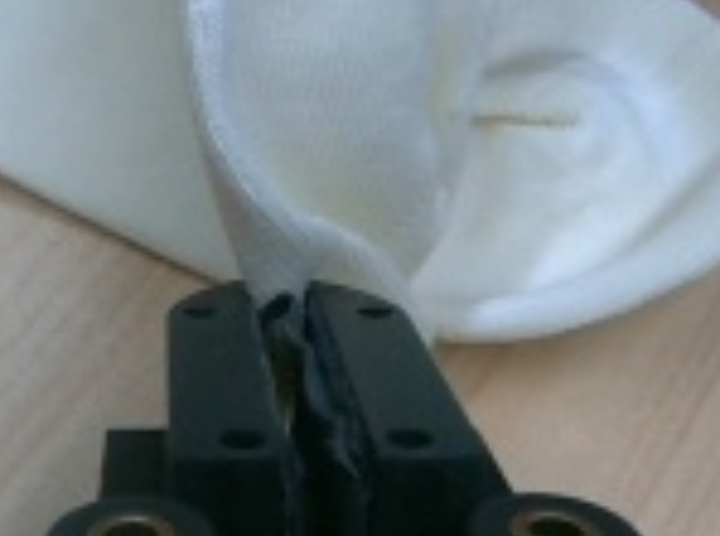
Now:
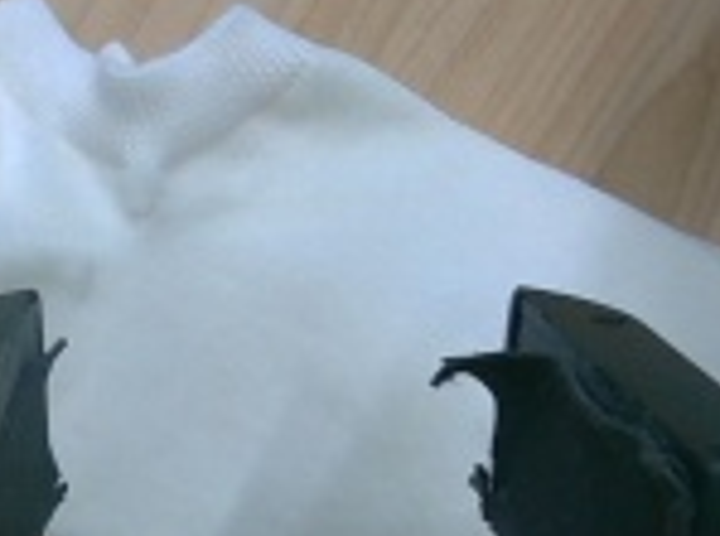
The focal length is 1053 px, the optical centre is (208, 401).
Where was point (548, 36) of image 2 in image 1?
out of view
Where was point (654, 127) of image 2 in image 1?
out of view
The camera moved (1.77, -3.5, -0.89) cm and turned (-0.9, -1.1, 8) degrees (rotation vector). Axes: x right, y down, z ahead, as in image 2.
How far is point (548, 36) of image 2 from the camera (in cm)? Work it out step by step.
In image 1: out of view, so can't triangulate
Estimated depth ~ 19.3 cm
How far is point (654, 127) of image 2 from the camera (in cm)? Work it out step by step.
In image 1: out of view, so can't triangulate
Estimated depth ~ 18.2 cm
